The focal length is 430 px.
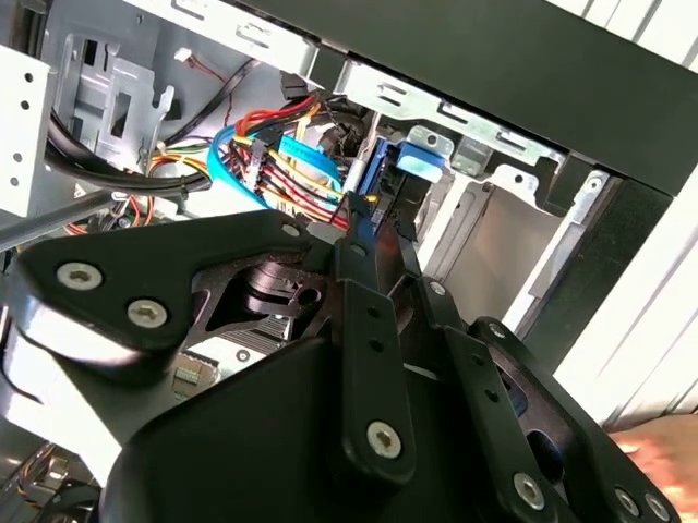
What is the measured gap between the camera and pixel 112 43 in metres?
0.242

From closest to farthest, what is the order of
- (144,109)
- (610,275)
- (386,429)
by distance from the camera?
(386,429), (610,275), (144,109)

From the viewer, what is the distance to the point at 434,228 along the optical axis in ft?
0.583

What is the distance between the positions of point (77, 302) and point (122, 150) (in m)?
0.242

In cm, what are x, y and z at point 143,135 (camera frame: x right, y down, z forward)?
(-12.7, -7.7, 26.7)

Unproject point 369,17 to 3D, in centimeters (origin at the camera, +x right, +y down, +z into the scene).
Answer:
(0.7, -7.6, 13.6)

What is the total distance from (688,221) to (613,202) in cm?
25.0

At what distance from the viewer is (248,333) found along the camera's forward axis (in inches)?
13.89

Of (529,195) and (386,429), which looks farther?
(529,195)

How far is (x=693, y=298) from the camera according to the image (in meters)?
0.355

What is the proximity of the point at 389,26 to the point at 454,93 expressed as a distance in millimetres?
29

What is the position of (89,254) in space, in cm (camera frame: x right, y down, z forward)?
(-4.3, -0.1, 7.2)

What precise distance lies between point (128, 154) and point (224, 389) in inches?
9.87

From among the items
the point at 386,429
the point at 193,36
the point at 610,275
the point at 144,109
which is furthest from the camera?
the point at 193,36

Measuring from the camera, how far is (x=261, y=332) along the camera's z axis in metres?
0.353

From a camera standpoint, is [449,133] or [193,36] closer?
[449,133]

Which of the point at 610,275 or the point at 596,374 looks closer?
the point at 610,275

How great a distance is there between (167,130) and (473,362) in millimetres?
301

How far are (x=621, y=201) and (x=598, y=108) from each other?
0.111ft

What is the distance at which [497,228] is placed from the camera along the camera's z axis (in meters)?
0.278

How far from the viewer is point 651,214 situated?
0.151m

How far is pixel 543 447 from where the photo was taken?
0.099m

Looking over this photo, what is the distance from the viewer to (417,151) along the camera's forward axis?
162 mm
